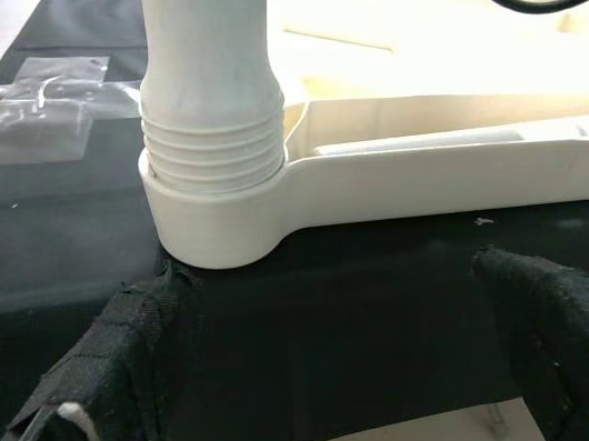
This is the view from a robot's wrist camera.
The distance between the lens and point x=573, y=273 is 7.7 centimeters.
A straight line from point x=235, y=71 to point x=113, y=317 would be 9.9 centimeters long.
The z-distance from the camera to point x=235, y=71 is 15.1 centimeters.
The depth of point x=97, y=221 is 20.5 centimeters.
The distance separating point x=573, y=273 and point x=418, y=369 is roughly 16.8 centimeters.
